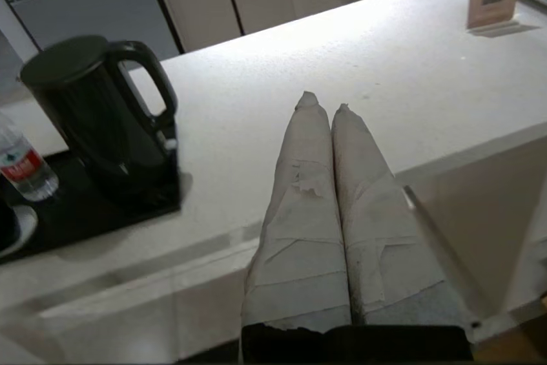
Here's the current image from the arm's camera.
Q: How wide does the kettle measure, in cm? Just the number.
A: 18
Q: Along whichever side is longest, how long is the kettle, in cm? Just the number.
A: 26
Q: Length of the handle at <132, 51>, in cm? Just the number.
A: 15
